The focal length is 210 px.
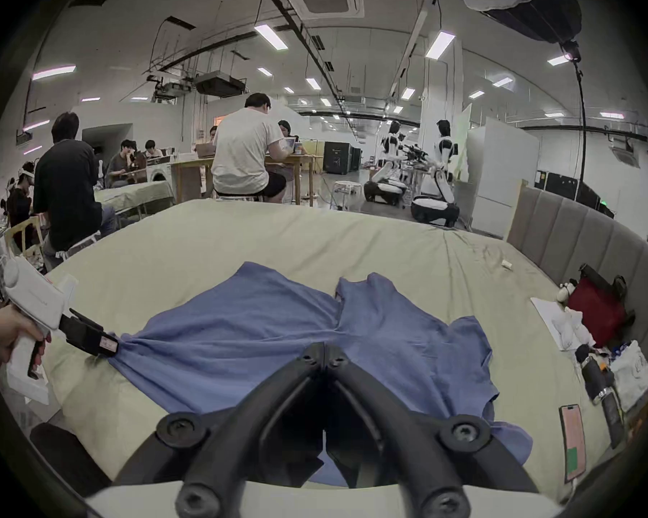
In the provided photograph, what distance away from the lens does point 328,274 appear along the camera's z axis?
0.49m

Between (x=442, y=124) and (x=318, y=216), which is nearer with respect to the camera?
(x=318, y=216)

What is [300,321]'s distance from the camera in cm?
33.1

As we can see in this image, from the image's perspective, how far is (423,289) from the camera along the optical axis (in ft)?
1.48

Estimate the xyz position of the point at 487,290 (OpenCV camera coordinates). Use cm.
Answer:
(46.1, 9.0, 45.5)

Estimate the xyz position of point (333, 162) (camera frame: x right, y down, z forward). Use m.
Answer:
(0.323, -3.564, 7.065)

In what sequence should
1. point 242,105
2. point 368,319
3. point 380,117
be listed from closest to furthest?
point 368,319 → point 242,105 → point 380,117

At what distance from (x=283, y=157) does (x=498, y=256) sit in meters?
1.48

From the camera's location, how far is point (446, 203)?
8.158 ft

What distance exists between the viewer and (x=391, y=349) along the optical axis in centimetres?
27.2

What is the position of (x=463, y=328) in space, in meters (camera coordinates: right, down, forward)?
(0.251, 0.127, 0.300)

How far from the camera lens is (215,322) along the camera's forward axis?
30.6cm

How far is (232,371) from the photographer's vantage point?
23.6cm

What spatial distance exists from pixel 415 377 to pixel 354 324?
0.415ft

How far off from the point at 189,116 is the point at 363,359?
842.6cm

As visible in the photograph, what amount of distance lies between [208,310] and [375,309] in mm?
299

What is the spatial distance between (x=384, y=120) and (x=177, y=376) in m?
8.35

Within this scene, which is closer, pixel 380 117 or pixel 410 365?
pixel 410 365

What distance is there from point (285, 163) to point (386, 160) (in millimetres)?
2316

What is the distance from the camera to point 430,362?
24.8cm

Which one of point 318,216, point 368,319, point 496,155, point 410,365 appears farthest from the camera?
point 496,155

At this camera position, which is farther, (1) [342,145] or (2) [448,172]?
(1) [342,145]

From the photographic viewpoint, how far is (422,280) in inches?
19.22
